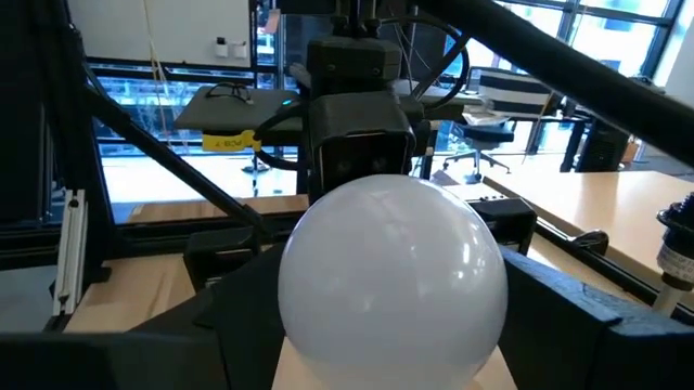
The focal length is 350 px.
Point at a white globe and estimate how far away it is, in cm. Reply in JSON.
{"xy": [392, 297], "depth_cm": 7.3}
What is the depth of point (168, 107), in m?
2.495
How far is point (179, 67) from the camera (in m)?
2.404
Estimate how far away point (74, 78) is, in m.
0.399
